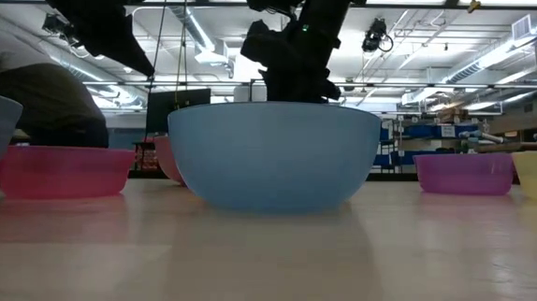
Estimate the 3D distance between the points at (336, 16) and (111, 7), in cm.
25.7
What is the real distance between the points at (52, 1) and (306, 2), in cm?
31.2
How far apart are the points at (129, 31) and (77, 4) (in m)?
0.084
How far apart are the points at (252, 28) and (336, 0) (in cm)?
11.2
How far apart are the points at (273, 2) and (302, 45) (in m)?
0.073
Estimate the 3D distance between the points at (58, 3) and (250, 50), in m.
0.255
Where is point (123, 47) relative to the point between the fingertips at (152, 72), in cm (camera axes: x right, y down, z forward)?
-2.3, -2.7, -3.5
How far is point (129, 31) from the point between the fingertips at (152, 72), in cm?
6.2
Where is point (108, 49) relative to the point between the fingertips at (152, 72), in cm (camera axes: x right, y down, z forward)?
-3.3, -2.0, -5.1
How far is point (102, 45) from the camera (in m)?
0.386
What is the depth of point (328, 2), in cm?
37.3
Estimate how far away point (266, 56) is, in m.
0.319
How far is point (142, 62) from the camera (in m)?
0.424
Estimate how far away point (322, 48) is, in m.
0.380
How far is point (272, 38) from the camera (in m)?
0.323
